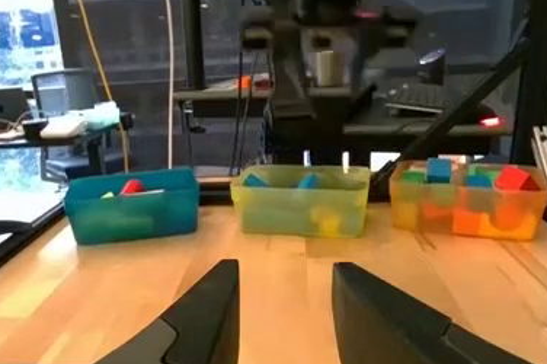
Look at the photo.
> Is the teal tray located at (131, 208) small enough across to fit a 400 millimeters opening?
Yes.
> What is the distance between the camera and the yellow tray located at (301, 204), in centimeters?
62.2 centimeters.
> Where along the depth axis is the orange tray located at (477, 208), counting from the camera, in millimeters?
586 millimeters.
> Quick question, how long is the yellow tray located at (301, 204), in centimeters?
18.0 centimeters.
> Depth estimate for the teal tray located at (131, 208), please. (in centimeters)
63.8 centimeters.
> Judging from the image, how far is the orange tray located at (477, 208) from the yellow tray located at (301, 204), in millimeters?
218 millimeters.
